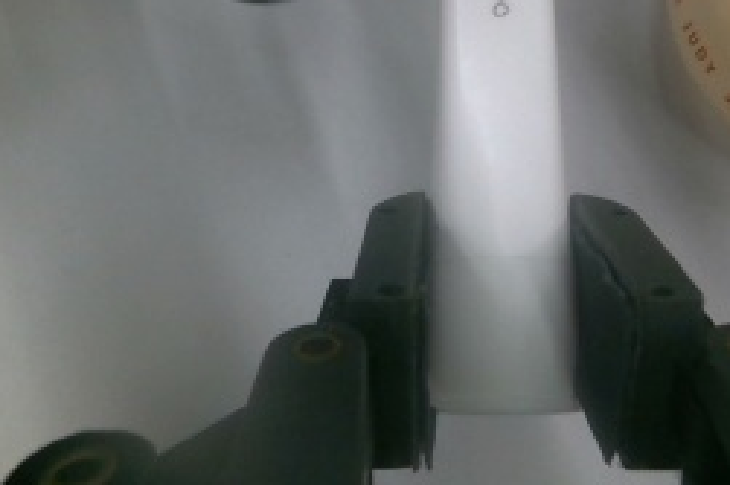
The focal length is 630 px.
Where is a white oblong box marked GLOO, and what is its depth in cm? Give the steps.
Location: (501, 132)
Opposite edges: (437, 148), (559, 148)
Size in pixels = 559 − 437 = 122 px
Real size ≈ 1.6 cm
Depth = focal length × real size / size in pixels = 630 × 1.6 / 122 = 8.3 cm
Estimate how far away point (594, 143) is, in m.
0.169
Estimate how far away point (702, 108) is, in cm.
17.0
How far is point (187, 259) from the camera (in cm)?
16.7
